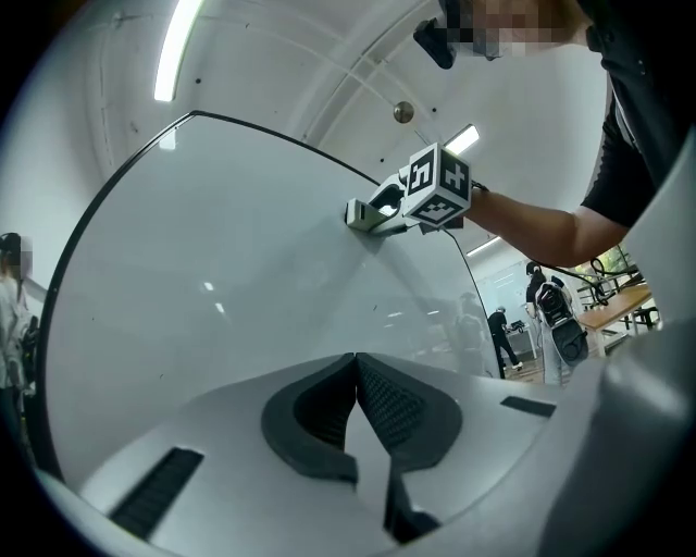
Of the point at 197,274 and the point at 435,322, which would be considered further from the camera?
the point at 435,322

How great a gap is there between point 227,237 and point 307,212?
137mm

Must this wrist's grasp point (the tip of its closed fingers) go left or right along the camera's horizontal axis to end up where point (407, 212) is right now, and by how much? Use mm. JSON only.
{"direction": "right", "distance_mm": 71}

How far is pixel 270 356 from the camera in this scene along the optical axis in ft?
0.504

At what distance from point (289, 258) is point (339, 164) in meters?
0.358

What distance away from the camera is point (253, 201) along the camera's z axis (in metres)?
0.214

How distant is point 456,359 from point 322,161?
2.051ft

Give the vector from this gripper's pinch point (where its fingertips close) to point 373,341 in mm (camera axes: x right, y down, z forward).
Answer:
(27, 45, 129)

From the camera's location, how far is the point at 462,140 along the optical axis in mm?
1178

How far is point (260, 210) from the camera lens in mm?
216

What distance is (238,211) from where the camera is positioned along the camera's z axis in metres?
0.195

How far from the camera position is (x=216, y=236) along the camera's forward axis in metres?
0.166

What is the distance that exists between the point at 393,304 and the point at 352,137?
7.845 ft

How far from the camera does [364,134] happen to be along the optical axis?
5.750ft

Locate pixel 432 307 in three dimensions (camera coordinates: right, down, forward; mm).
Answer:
(206, 78, 383)

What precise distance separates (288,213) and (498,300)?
5.474 m

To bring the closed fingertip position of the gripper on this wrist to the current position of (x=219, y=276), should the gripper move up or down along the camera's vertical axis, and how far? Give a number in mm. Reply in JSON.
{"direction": "up", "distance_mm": 53}

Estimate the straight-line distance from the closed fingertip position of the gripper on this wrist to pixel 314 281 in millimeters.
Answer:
136

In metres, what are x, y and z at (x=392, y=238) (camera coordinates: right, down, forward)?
(0.104, -0.094, 0.397)

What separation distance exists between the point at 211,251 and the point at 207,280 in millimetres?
36

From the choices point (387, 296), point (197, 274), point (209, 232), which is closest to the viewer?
point (197, 274)

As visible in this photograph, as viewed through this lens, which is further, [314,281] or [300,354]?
[314,281]

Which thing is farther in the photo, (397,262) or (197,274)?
(397,262)

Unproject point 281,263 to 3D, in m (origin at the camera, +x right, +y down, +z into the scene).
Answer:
(-0.091, -0.017, 0.205)

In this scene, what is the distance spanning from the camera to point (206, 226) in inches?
6.31

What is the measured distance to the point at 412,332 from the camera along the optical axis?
30.1 cm

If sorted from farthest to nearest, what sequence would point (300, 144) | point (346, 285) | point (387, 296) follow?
1. point (300, 144)
2. point (387, 296)
3. point (346, 285)
